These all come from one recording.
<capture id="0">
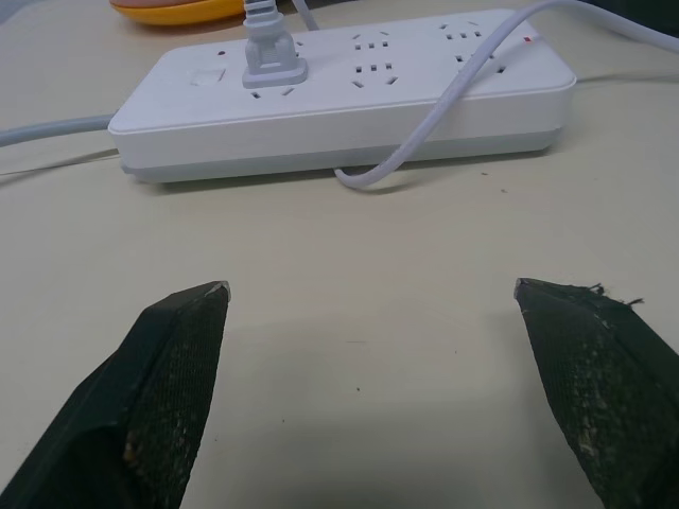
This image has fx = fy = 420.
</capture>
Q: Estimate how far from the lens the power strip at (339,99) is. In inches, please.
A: approx. 6.8 inches
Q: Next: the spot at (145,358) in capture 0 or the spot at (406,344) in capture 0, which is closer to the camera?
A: the spot at (145,358) in capture 0
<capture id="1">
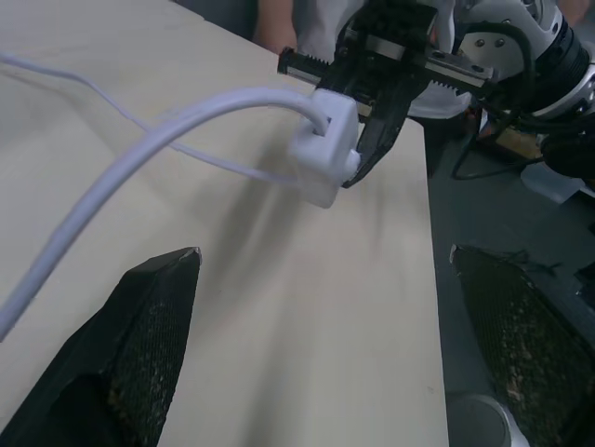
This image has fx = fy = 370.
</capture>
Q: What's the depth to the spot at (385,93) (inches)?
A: approx. 7.1 inches
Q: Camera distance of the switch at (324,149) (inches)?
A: approx. 4.0 inches
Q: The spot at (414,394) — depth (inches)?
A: approx. 8.4 inches
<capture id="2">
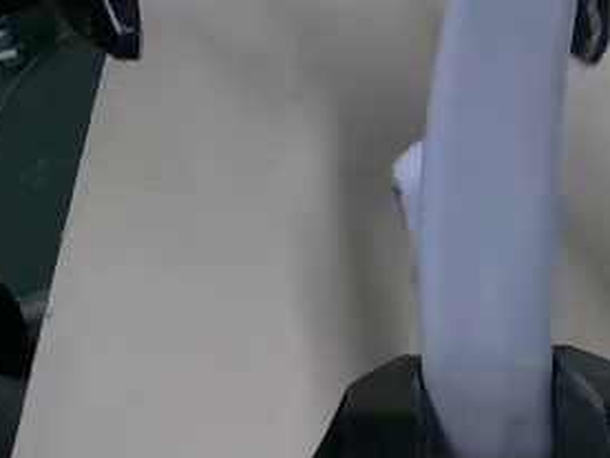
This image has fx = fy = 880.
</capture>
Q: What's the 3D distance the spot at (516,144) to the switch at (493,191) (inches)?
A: approx. 0.2 inches
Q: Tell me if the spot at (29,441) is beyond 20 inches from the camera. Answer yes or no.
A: no
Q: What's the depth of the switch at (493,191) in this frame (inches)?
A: approx. 3.6 inches
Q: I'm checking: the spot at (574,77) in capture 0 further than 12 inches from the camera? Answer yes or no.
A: no
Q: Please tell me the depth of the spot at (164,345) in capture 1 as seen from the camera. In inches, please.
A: approx. 2.9 inches
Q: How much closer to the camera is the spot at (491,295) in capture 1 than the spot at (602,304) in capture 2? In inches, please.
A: 5.7 inches
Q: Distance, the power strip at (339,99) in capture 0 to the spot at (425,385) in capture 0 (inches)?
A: approx. 4.7 inches
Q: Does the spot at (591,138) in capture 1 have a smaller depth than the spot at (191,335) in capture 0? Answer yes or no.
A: no
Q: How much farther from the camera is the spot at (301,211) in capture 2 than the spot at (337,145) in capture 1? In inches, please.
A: 6.4 inches
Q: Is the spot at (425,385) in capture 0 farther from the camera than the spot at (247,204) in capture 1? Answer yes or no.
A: no
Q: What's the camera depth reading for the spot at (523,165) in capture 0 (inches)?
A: approx. 7.1 inches
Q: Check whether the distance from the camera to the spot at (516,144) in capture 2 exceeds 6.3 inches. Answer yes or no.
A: no
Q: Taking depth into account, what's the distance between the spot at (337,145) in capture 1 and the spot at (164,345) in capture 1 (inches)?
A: approx. 2.7 inches
